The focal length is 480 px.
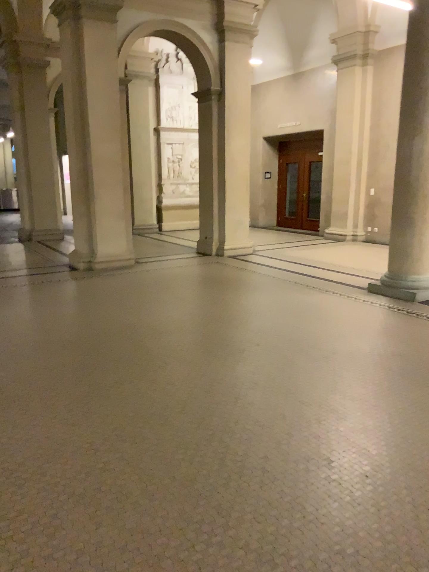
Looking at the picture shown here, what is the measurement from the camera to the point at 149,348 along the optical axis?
4.22 m

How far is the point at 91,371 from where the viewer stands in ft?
12.3

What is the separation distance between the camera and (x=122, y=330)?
470cm

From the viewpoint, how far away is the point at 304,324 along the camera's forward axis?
4.88 metres

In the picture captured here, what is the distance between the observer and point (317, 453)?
2.62 metres

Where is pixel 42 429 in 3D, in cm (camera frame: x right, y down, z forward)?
(-104, 91, 290)

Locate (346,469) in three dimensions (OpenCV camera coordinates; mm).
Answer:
(692, 988, 2479)

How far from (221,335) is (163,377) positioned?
107 cm

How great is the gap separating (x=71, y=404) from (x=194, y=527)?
1437 mm

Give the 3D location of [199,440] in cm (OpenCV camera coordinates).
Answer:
(-9, 93, 276)

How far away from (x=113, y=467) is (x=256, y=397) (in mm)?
1145

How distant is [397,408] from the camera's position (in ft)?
10.3

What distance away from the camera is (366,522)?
2.10 metres

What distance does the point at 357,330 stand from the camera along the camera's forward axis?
15.3 ft

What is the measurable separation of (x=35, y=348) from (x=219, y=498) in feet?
8.47

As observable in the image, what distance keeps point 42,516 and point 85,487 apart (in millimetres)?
247

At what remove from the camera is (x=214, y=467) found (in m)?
2.51

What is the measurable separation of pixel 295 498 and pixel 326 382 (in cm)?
138
